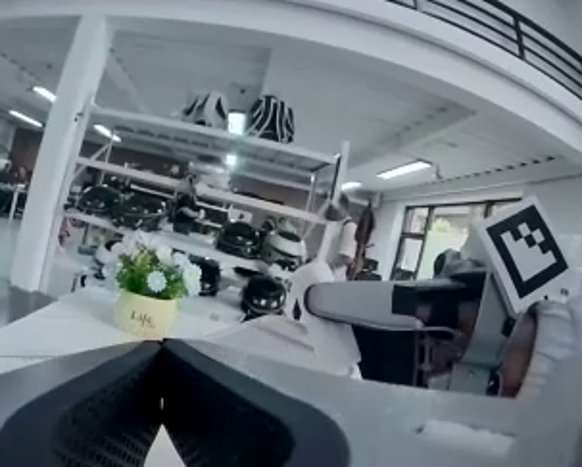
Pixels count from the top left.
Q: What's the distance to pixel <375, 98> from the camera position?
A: About 309.7 cm from the camera.
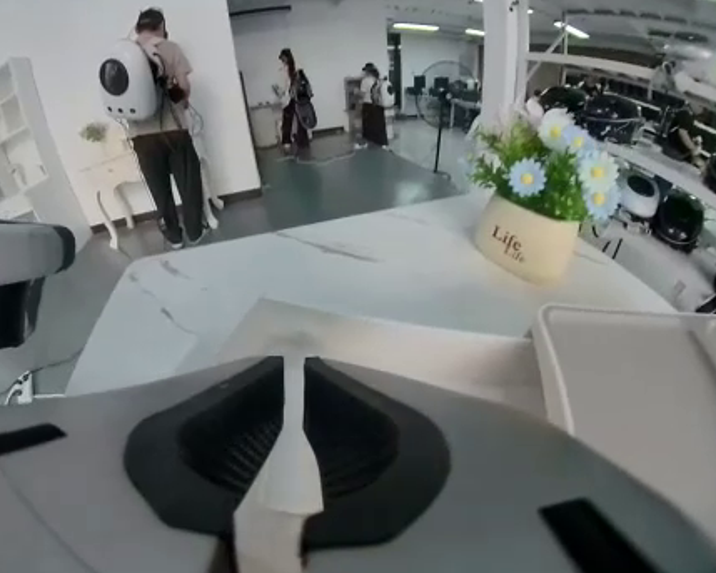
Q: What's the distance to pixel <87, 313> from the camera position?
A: About 110.8 cm from the camera.
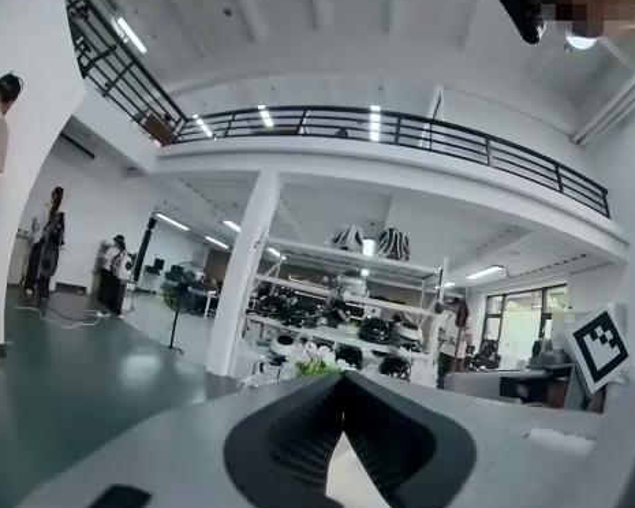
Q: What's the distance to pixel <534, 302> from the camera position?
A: About 344.2 cm from the camera.
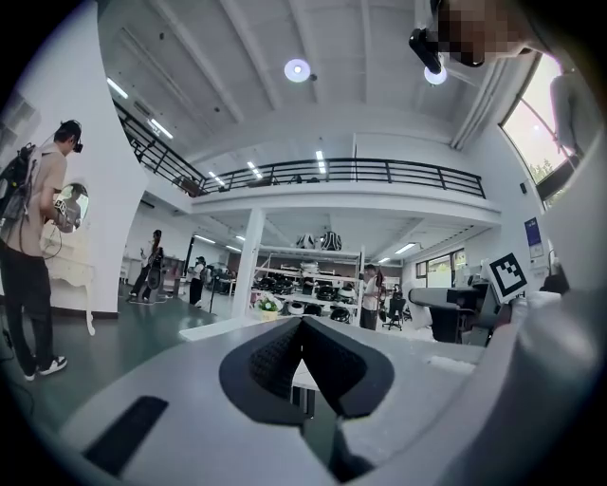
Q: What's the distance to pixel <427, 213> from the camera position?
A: About 203.7 cm from the camera.
